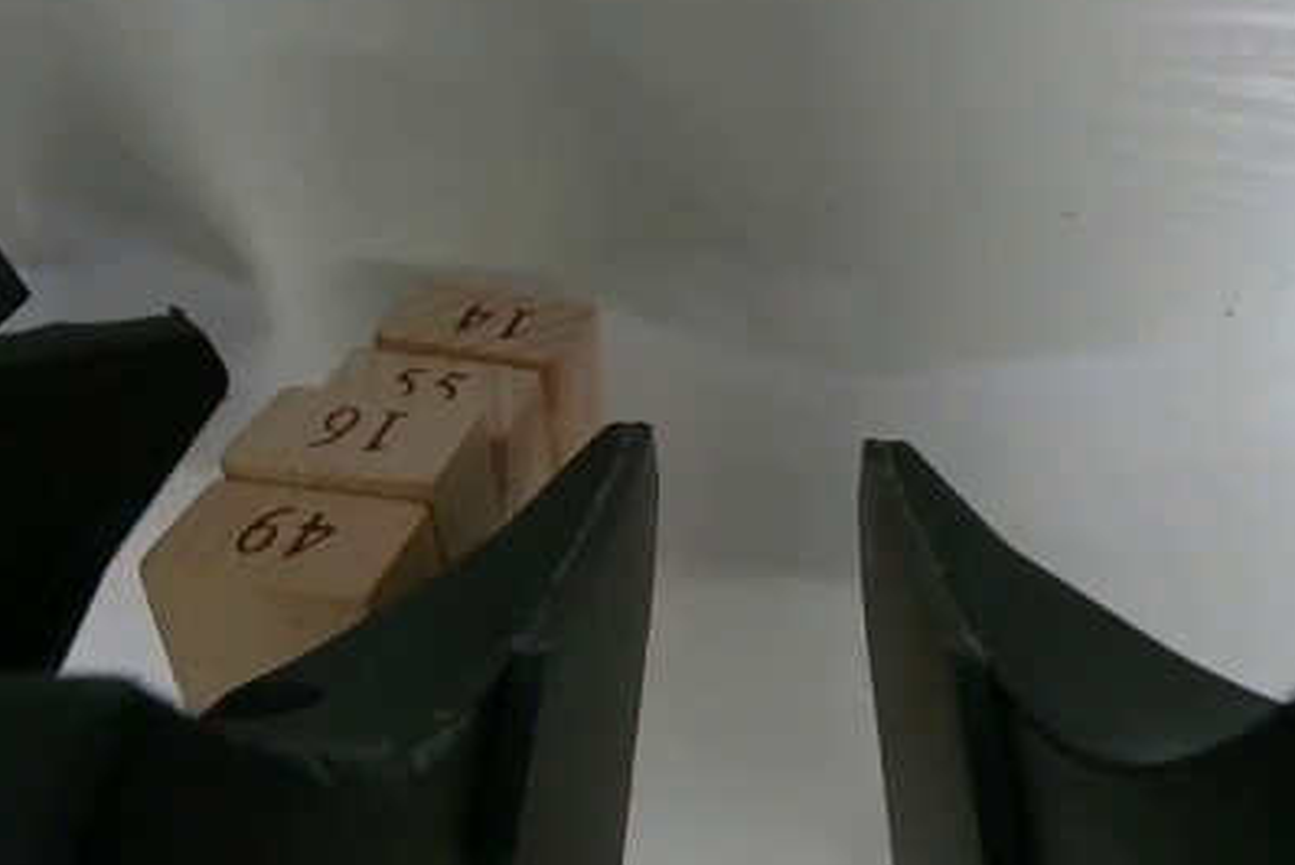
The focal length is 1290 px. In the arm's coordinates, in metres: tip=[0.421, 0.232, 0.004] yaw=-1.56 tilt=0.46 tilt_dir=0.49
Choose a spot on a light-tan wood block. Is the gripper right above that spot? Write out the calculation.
Light-tan wood block: pixel (546, 337)
Spot straight below the gripper: (779, 387)
Gap right in the image ≈ -0.028 m
Gap up in the image ≈ 0.009 m
Image right, in the arm's axes = (cos(yaw), sin(yaw)) = (cos(-1.56), sin(-1.56)) = (0.011, -1.000)
Image up, in the arm's axes = (-sin(yaw), cos(yaw)) = (1.000, 0.011)
Move = gap right · image right + gap up · image up = -0.028 · (0.011, -1.000) + 0.009 · (1.000, 0.011) = (0.009, 0.028) m
New position = tip + move = (0.421, 0.232) + (0.009, 0.028) = (0.430, 0.260) m
Length of the move = √(0.009² + 0.028²) = 0.029 m
Lined up (within 0.02 m)? 0.029 ≥ 0.02, so no
